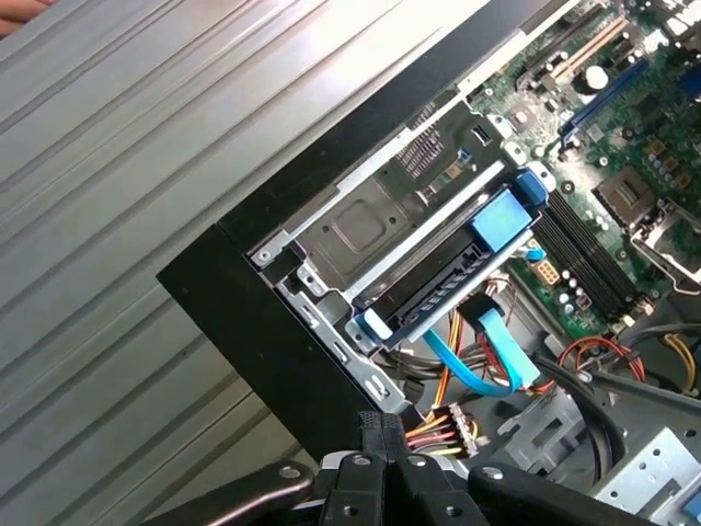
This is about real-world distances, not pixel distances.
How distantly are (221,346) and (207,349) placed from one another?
0.625ft

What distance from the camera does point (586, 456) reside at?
347 millimetres

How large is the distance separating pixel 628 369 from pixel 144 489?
40.9 cm

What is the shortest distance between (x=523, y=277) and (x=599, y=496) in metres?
0.197

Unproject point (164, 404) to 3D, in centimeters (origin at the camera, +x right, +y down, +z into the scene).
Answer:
(-15.8, 11.6, 36.6)

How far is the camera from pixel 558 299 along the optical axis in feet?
1.223

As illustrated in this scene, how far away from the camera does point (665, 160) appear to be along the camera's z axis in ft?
1.258

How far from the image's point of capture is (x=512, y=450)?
32.2cm

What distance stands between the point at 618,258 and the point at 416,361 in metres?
0.215

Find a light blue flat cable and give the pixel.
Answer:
(468, 377)

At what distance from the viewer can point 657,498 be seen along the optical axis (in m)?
0.219

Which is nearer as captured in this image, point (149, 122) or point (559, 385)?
point (559, 385)

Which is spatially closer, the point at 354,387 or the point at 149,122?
the point at 354,387

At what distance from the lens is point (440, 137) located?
0.899 ft

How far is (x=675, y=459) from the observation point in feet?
0.723

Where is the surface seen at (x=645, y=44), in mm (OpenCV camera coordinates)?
(270, -205, 392)

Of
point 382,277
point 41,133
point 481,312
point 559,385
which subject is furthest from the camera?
point 41,133

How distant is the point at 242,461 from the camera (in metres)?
0.369
